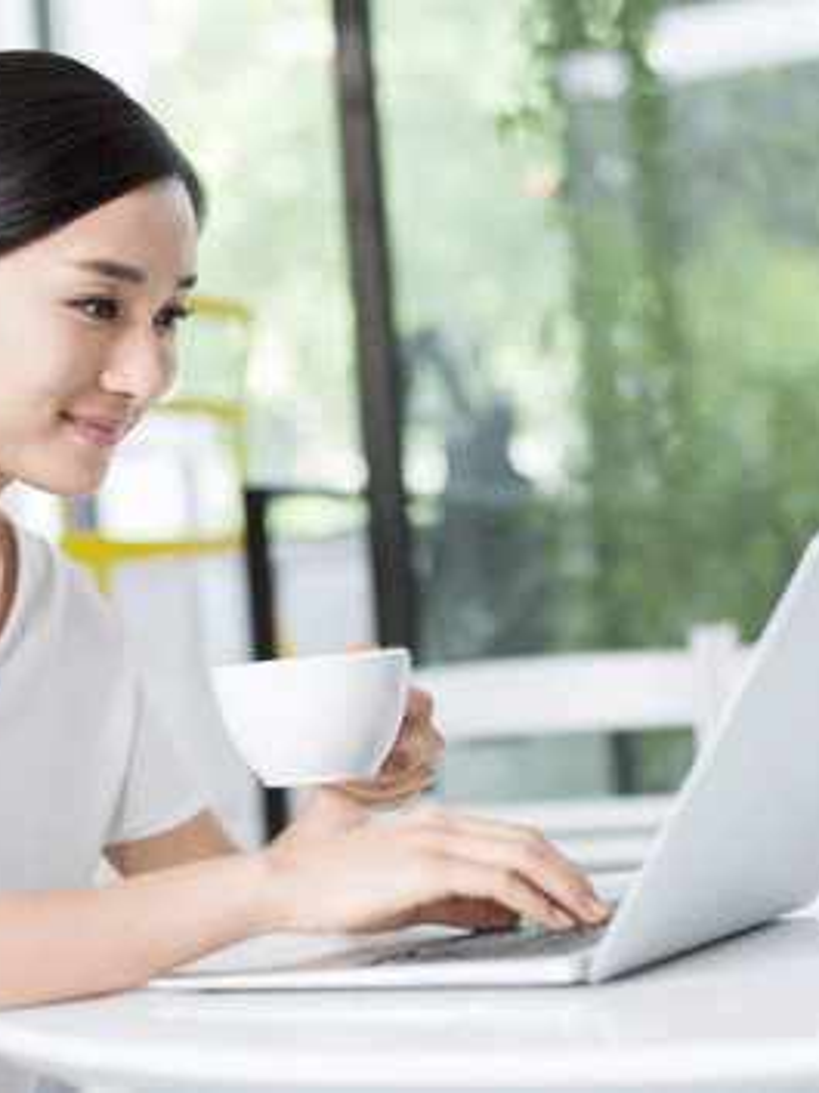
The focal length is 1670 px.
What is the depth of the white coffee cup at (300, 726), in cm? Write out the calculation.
Edges: (216, 705), (411, 685)
True span ≈ 9.1 cm
Span in the image = √((411 - 216)² + (705 - 685)²) = 196 px
Depth = focal length · true span / span in the image = 1670 · 9.1 / 196 = 77.5 cm
